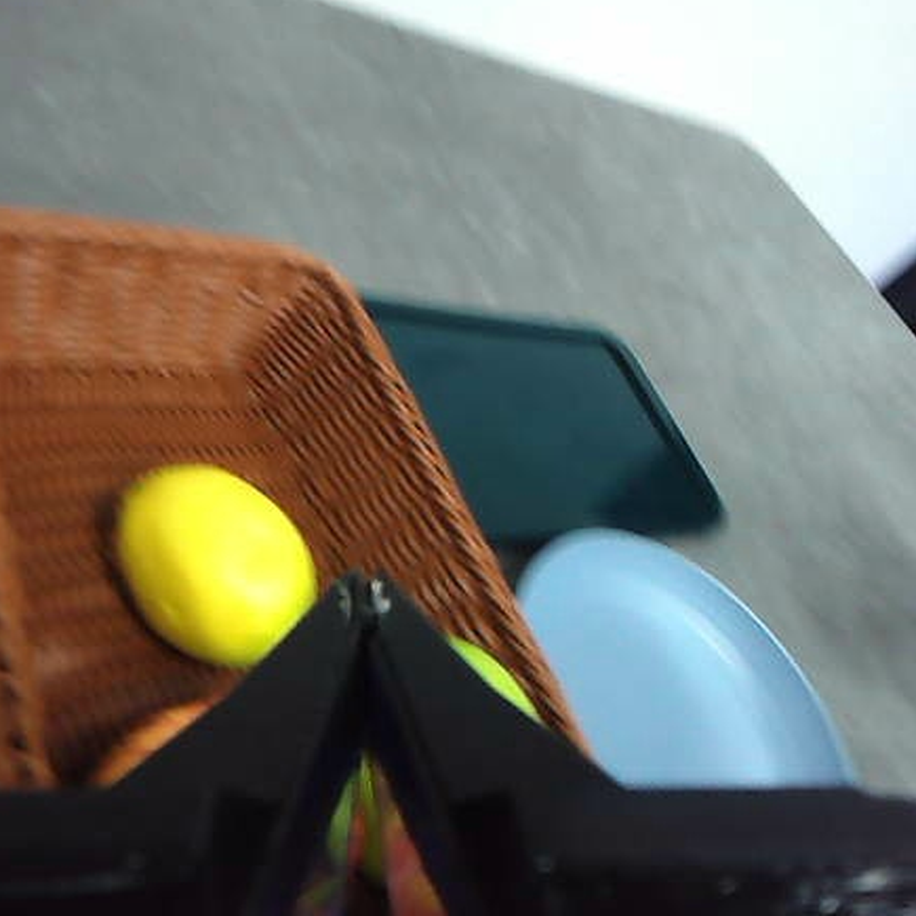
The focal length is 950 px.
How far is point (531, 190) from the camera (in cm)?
74.7
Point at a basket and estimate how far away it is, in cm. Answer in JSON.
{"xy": [55, 390], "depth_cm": 38.3}
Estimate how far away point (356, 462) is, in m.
0.40
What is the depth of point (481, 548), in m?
0.37
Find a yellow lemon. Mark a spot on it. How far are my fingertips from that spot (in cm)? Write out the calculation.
Where the fingertips would meet: pixel (370, 641), depth ≈ 12.3 cm
Yellow lemon: pixel (215, 565), depth ≈ 30.6 cm
Ahead = object depth - fingertip depth = 30.6 - 12.3 = 18.3 cm
Right of the fingertips ≈ -4.8 cm
Down from the fingertips ≈ 2.0 cm
Straight-line distance = √(ahead² + right² + down²) = √(18.3² + (-4.8)² + 2.0²) = 19.0 cm
